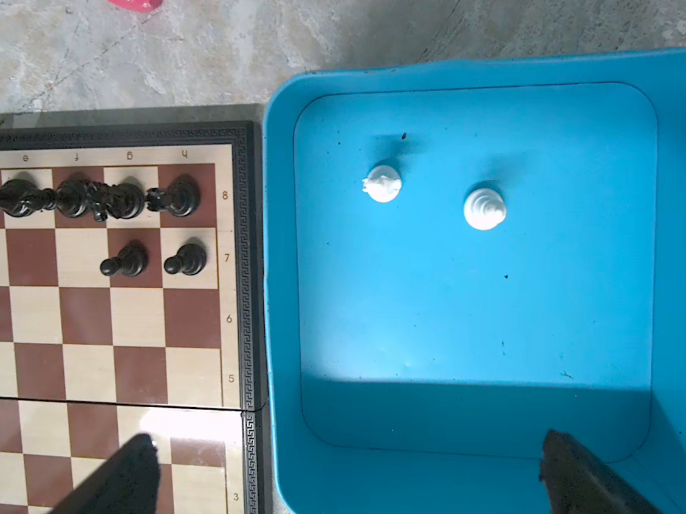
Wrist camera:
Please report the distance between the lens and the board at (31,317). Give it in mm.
240 millimetres
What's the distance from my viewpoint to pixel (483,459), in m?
0.229 metres
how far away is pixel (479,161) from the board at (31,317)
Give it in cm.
26.2 centimetres
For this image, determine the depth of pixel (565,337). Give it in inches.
8.5 inches
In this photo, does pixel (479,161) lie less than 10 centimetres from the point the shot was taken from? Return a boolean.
False
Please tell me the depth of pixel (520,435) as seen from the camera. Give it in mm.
227 millimetres
